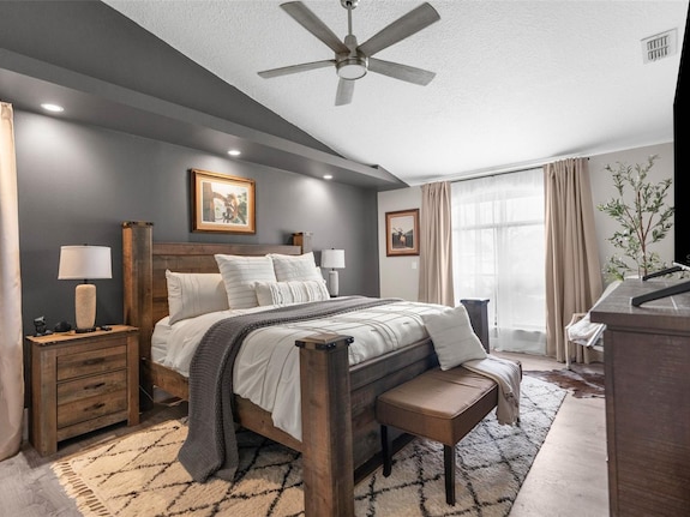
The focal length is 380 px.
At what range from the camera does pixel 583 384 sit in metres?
3.49

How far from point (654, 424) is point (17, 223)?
3.43 m

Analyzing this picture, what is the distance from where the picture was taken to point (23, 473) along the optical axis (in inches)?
87.3

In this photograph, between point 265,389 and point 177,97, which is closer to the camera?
point 265,389

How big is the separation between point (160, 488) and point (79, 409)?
1004 millimetres

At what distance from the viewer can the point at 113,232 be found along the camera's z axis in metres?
3.22

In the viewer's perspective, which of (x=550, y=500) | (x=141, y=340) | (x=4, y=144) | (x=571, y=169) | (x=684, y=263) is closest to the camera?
(x=684, y=263)

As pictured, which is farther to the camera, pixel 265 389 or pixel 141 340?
pixel 141 340

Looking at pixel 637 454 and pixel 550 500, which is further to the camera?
pixel 550 500

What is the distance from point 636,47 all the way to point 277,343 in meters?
3.16

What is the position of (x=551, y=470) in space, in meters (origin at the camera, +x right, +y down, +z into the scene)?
(1.16, 1.20, 2.12)

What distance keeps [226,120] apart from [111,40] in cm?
100

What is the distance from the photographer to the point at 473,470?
212 centimetres

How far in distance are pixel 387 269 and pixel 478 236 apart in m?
1.52

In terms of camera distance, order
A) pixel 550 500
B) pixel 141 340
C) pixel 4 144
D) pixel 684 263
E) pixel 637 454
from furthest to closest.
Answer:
pixel 141 340 → pixel 4 144 → pixel 550 500 → pixel 684 263 → pixel 637 454

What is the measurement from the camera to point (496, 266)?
16.0 feet

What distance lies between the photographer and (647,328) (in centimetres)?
74

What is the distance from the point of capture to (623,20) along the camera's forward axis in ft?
7.99

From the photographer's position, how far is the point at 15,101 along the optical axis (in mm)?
2637

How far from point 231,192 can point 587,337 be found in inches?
145

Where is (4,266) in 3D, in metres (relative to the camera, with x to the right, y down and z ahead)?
(-2.23, 0.05, 2.47)

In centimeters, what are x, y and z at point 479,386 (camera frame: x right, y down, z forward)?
(77, 73, 214)

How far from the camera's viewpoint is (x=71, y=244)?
9.75 feet
